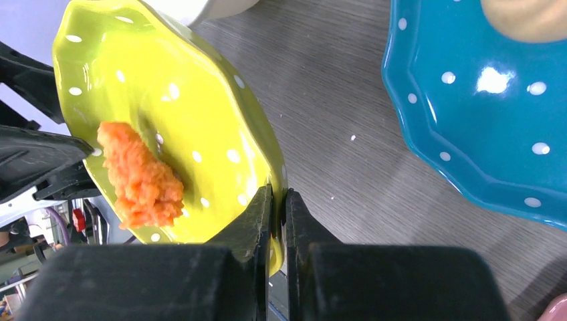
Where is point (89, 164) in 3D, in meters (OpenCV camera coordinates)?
(-0.151, 0.003, 0.221)

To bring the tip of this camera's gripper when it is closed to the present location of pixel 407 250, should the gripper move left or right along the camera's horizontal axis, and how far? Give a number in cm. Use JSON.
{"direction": "right", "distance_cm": 1.7}

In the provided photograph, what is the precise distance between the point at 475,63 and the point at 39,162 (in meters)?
0.302

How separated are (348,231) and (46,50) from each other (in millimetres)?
702

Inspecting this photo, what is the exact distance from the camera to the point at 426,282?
0.031m

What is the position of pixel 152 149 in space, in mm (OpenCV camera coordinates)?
(-90, -8, 196)

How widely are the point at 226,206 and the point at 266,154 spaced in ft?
0.215

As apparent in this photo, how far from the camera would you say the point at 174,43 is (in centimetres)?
11.7

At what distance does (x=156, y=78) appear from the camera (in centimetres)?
16.3

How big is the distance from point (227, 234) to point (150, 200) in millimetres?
110

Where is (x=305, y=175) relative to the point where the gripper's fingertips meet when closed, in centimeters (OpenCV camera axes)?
(2.3, -0.3, 13.8)

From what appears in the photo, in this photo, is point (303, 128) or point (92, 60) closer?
point (92, 60)

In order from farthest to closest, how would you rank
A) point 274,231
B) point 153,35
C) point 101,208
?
point 101,208 > point 153,35 > point 274,231

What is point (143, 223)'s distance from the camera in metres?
0.184

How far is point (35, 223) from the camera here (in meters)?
1.295

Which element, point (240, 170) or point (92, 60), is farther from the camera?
point (92, 60)

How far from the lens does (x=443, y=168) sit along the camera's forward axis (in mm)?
182

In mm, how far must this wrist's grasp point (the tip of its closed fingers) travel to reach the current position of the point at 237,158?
28

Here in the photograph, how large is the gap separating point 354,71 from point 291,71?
6.4 cm

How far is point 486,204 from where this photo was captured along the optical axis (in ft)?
0.557

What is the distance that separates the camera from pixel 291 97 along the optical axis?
0.904ft

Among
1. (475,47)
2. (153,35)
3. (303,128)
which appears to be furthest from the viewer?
(303,128)

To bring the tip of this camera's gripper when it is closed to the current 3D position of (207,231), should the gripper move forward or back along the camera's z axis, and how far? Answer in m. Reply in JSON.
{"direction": "forward", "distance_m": 0.043}

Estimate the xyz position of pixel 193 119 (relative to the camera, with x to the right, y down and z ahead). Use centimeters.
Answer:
(-5.0, -2.3, 15.8)

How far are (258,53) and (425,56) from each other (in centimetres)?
16.3

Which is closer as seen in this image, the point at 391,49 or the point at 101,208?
the point at 391,49

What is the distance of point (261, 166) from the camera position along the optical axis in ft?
0.454
